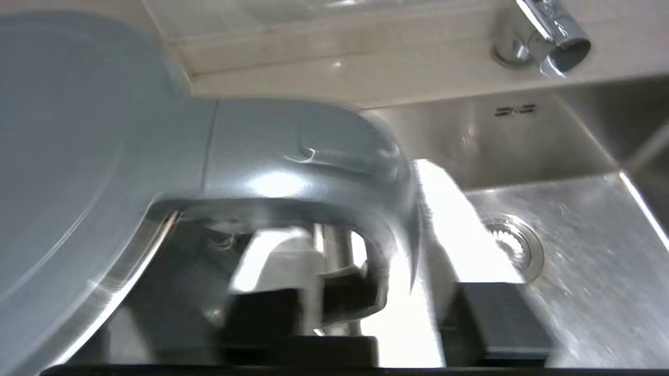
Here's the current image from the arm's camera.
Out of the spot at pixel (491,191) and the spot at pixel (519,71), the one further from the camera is the spot at pixel (491,191).
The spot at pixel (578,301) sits 465 mm from the camera.
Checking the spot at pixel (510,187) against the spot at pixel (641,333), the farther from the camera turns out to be the spot at pixel (510,187).
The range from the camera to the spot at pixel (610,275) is 478 mm.
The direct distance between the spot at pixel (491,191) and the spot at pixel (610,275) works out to 197 mm.
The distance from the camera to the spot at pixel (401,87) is 394 mm.
